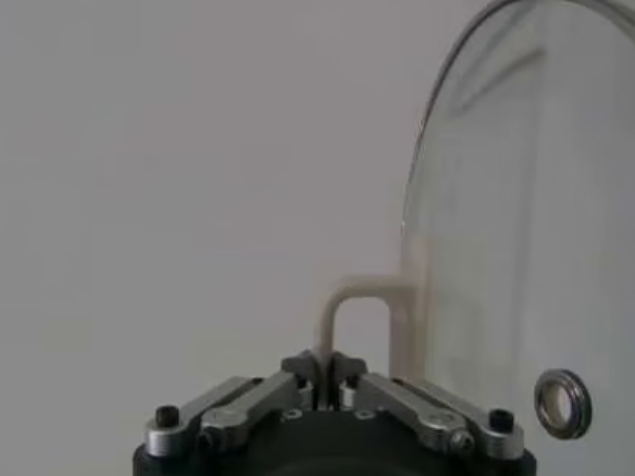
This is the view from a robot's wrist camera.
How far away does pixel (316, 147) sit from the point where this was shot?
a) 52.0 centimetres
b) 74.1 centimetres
a)
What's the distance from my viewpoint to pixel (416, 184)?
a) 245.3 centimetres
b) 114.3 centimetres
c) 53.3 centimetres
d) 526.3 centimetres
c)
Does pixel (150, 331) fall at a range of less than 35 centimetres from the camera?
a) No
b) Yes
a)
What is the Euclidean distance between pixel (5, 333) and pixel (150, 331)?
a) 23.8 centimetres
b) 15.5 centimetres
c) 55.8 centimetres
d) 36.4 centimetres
b)
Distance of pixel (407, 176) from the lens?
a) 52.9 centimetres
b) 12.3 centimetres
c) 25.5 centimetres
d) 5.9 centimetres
a)
